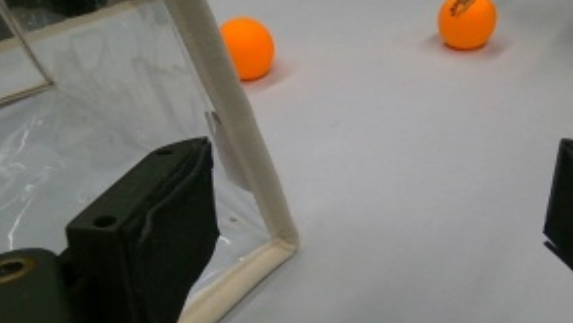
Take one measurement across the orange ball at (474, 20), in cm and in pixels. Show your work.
Real size ≈ 4.0 cm
Opposite edges: (437, 20), (496, 20)
Apparent size = 496 − 437 = 59 px
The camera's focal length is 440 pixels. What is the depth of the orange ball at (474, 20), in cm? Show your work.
Distance = focal length × real size ÷ apparent size = 440 × 4.0 ÷ 59 = 29.8 cm
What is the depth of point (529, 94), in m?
0.271
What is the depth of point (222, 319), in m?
0.157
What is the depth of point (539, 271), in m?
0.167
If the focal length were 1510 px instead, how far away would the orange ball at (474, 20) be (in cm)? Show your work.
Distance = focal length × real size ÷ apparent size = 1510 × 4.0 ÷ 59 = 102.4 cm
